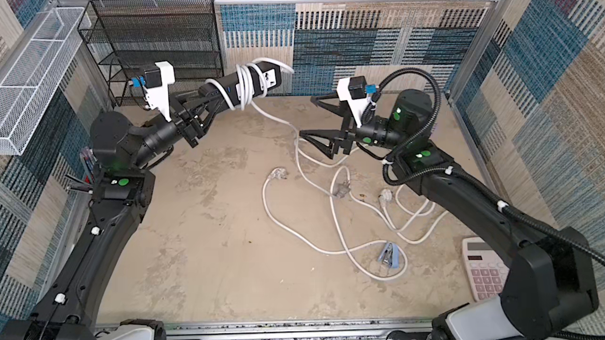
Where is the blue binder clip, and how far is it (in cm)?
(390, 255), 86.5 cm
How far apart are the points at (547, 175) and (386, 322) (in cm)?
52.0
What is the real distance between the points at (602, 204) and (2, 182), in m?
1.23
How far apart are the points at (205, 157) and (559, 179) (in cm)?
89.7
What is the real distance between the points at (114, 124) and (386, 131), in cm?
46.9
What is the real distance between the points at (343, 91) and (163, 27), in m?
0.66
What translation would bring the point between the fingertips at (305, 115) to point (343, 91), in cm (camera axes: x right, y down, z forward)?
5.6, -3.7, -9.1
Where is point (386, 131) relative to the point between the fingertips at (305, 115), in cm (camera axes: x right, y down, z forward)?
14.6, 3.3, -4.5
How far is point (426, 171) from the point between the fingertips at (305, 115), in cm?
24.5
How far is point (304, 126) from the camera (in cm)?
115.6
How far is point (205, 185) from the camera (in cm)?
102.2
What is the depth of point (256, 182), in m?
1.03
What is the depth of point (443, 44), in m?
1.12
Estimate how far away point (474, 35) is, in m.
1.09
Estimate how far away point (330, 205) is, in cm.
92.3
